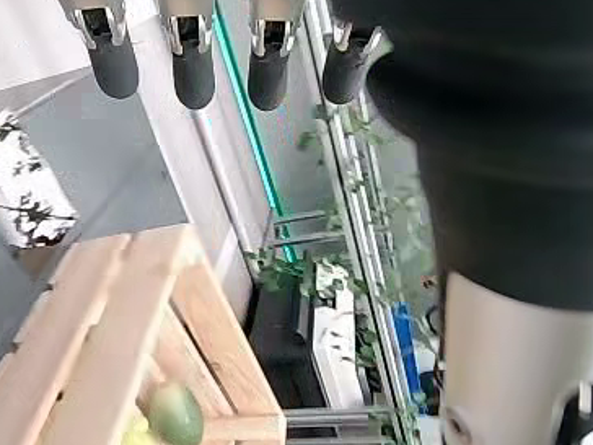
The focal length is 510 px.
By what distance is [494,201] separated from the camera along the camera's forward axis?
6.6 cm

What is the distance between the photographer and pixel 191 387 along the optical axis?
60.6 centimetres

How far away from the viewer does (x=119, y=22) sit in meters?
0.142

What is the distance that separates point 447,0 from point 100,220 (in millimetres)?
542

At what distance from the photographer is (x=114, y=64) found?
0.159m

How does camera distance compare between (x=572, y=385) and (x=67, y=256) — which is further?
(x=67, y=256)

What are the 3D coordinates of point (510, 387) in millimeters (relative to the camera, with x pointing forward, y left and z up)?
(80, -32, -25)

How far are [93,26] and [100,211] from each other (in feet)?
1.444

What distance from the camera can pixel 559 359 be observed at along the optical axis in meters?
0.074

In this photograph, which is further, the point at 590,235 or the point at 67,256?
the point at 67,256

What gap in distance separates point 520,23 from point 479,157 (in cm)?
1.5

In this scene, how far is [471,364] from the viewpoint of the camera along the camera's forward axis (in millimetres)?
84

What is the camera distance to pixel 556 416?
0.264ft

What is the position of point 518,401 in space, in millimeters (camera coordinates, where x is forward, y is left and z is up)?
(81, -34, -28)

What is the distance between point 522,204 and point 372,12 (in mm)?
29

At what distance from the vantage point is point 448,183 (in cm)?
6.9

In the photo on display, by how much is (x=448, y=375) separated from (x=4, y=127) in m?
0.450

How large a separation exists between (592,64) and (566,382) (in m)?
0.046

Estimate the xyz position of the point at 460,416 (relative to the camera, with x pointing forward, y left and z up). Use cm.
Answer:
(9.2, -2.9, -3.5)

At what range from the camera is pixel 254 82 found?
0.625ft
